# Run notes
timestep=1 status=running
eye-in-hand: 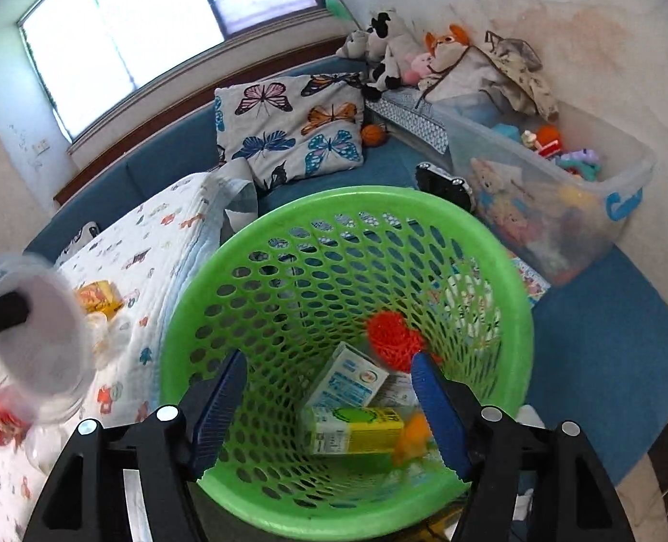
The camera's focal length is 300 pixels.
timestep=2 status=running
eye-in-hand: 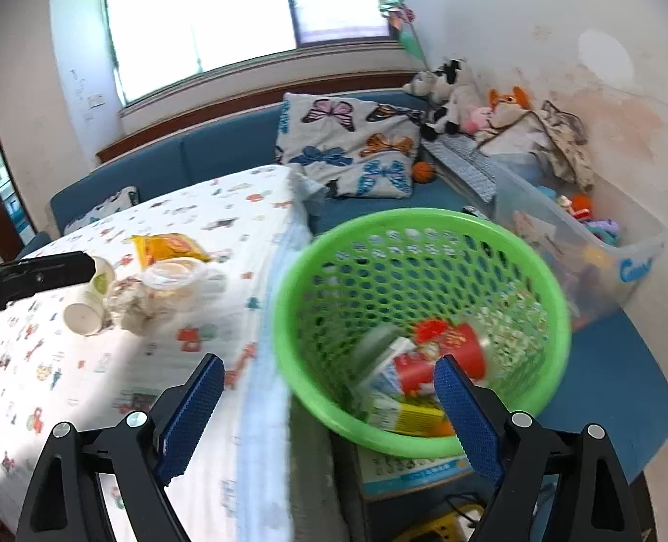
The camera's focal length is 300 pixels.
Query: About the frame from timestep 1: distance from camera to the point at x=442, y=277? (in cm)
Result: 25.8
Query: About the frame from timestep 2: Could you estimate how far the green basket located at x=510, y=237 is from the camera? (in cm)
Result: 27.8
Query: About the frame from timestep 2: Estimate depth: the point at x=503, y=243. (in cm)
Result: 28.4
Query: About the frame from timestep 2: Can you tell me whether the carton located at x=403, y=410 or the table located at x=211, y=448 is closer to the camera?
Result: table
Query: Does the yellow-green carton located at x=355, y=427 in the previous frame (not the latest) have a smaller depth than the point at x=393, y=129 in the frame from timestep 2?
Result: Yes.
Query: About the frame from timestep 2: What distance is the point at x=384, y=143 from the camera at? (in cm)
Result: 109.7
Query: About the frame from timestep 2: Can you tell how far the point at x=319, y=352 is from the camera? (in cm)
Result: 30.3
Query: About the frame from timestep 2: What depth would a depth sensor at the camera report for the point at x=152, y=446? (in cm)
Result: 5.9
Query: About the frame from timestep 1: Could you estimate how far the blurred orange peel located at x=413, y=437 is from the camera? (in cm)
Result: 25.8
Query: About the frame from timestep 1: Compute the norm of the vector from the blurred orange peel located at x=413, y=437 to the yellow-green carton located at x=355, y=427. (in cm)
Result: 6.0
